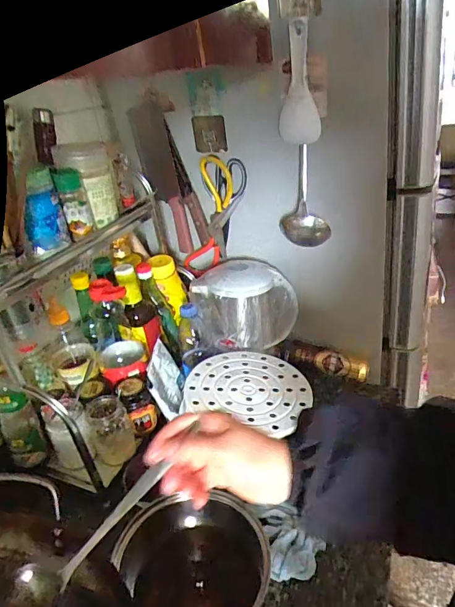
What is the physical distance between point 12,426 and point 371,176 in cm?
90.0

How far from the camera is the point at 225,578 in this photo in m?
0.561

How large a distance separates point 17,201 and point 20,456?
40.3 cm

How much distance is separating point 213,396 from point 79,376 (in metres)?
0.243

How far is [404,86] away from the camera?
747 mm

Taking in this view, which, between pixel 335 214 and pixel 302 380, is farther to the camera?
pixel 335 214

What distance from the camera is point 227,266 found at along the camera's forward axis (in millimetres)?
858

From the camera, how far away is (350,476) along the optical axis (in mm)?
332

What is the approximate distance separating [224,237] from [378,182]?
412mm

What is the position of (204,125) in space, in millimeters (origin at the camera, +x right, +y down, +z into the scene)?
(-45, -354, 834)

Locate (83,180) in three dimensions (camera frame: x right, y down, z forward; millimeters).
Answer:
(-234, -200, 683)

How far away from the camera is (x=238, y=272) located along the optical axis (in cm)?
82.0

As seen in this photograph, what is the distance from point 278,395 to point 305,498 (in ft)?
1.205

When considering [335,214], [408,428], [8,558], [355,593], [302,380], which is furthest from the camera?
[335,214]

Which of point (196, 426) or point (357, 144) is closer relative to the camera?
point (196, 426)

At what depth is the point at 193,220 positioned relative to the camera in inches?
35.52

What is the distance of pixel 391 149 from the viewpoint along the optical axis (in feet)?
3.068

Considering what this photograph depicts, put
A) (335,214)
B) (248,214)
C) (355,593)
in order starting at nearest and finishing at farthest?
(355,593) → (248,214) → (335,214)

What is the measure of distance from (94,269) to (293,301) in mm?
408

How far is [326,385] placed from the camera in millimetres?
859

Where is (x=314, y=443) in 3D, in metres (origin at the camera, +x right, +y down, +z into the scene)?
(0.070, 0.113, 0.340)

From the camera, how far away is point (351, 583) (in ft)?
1.741

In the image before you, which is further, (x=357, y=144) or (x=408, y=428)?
(x=357, y=144)
